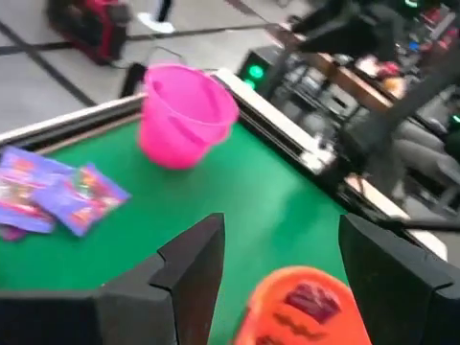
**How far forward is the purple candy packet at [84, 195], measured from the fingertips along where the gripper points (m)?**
Looks like 0.263 m.

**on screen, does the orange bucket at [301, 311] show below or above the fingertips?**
The orange bucket at [301, 311] appears below the fingertips in the shot.

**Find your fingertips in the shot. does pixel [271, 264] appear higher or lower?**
Pixel [271, 264] is lower in the shot.

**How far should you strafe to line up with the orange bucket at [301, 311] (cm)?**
From here, 3.9 cm right.

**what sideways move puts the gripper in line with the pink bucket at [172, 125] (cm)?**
13.2 cm left to line up with the pink bucket at [172, 125].

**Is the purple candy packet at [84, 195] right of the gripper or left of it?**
left

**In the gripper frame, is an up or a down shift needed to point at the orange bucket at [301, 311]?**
For pointing at the orange bucket at [301, 311], the required vertical shift in the tool frame is down.

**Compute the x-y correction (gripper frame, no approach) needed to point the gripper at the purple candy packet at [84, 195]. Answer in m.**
The alignment correction needed for the purple candy packet at [84, 195] in the tool frame is 0.231 m left and 0.104 m down.

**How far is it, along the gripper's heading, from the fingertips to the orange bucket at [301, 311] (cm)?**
18.2 cm more.

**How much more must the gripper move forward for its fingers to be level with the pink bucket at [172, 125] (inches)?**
About 13.2 in along the axis.

